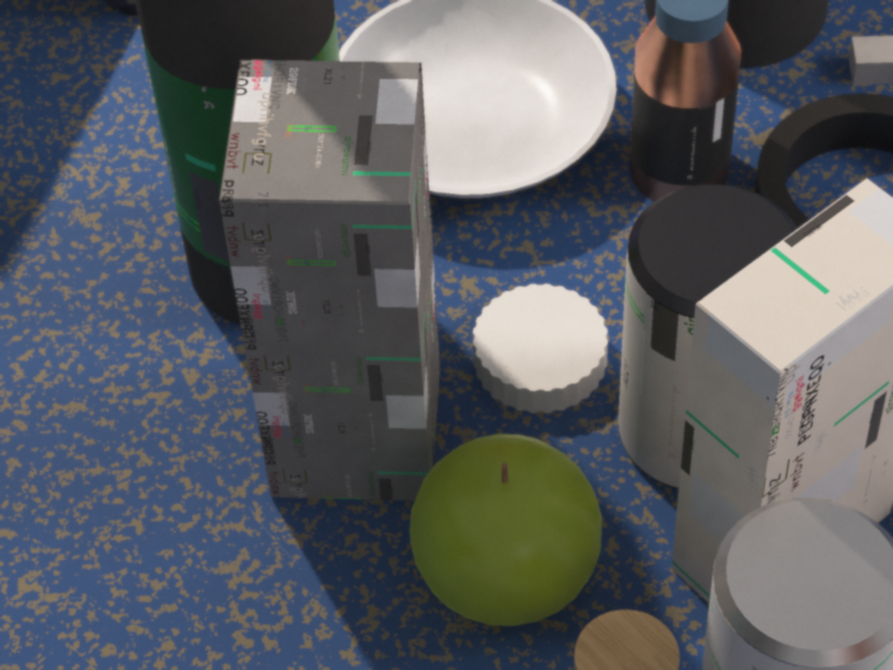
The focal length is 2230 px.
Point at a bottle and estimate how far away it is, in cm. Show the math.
Pixel: (684, 98)
Endpoints: (632, 97), (736, 102)
Span in the image = sqrt((736 - 632)^2 + (102 - 97)^2) = 104 px
Actual span: about 4.4 cm
Depth = focal length * actual span / span in the image = 2230 * 4.4 / 104 = 94.3 cm
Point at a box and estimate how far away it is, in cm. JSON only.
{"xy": [335, 274], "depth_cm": 79.4}
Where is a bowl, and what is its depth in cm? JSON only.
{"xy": [496, 87], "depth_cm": 104.4}
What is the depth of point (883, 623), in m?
0.730
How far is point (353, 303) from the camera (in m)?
0.808
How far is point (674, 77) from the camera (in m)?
0.939
